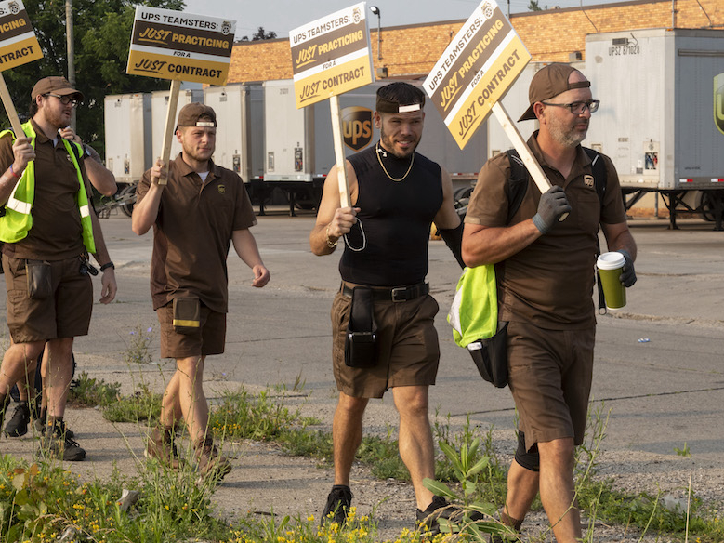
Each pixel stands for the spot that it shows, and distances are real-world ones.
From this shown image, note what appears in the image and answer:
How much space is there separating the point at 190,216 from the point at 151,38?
970mm

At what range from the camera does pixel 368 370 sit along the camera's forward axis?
518 centimetres

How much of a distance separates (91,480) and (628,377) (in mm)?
5075

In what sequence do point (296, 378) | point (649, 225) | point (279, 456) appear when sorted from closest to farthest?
point (279, 456), point (296, 378), point (649, 225)

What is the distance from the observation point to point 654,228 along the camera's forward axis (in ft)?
94.6

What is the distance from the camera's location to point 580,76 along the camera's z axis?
4.54 metres

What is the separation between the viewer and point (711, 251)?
2065cm

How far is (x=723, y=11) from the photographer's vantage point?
3852cm

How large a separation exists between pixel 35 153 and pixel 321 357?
177 inches

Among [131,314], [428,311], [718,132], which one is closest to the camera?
[428,311]

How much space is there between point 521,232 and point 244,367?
5.58 m

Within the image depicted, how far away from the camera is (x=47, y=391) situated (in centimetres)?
637

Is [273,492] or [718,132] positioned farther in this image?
[718,132]

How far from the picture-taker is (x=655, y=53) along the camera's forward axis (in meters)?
21.5

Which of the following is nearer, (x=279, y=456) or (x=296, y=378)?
(x=279, y=456)

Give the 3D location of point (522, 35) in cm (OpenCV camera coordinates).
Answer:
(548, -803, 4204)

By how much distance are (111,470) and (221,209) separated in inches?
55.5

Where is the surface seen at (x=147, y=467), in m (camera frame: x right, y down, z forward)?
(-0.87, 0.79, 4.96)

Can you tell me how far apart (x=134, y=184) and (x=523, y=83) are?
46.9 feet

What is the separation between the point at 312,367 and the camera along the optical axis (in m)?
9.78

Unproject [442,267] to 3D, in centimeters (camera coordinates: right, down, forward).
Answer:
(119, -6, 1820)

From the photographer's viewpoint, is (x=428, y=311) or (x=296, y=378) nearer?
(x=428, y=311)

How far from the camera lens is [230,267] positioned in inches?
757
